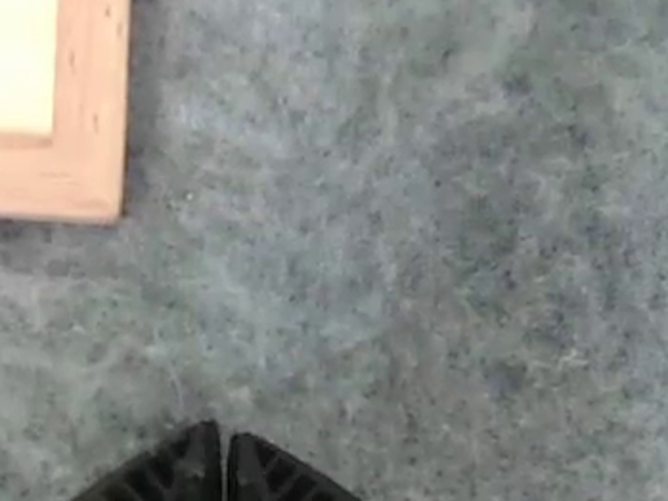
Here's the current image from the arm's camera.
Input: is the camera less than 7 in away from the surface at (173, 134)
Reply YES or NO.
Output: YES
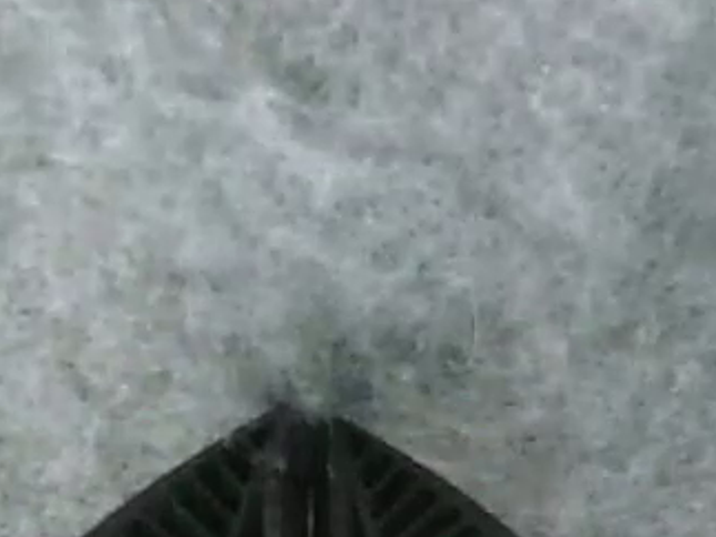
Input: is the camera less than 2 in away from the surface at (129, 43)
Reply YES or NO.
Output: NO
